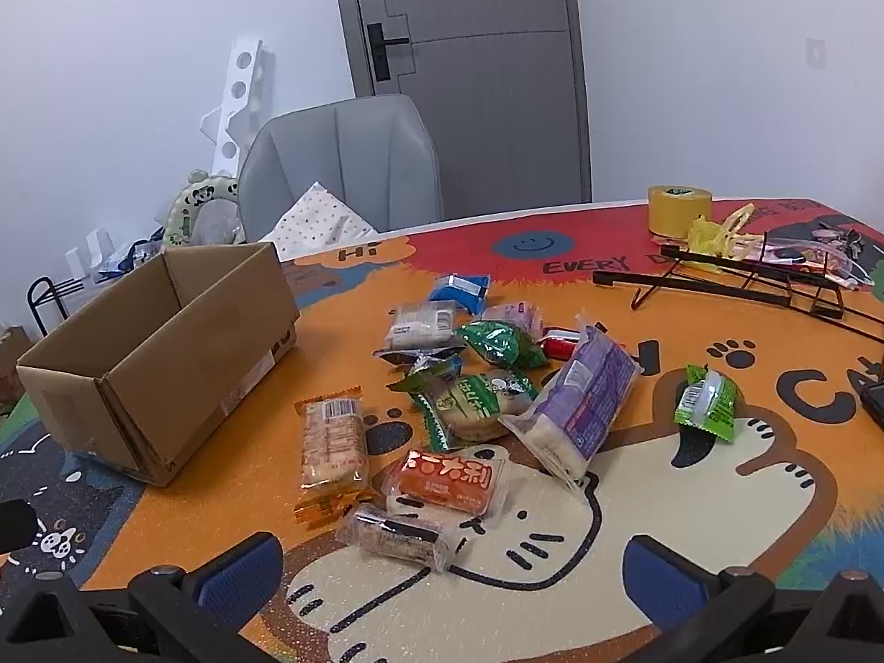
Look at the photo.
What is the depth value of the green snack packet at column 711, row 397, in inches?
12.4 in
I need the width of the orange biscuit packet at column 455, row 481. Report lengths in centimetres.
3.0 cm
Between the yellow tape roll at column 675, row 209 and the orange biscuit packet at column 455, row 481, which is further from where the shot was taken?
the yellow tape roll
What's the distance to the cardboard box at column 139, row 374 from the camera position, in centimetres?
31.7 cm
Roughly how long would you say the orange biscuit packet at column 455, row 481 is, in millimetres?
61 mm
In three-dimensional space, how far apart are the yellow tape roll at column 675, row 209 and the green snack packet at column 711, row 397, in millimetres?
353 mm
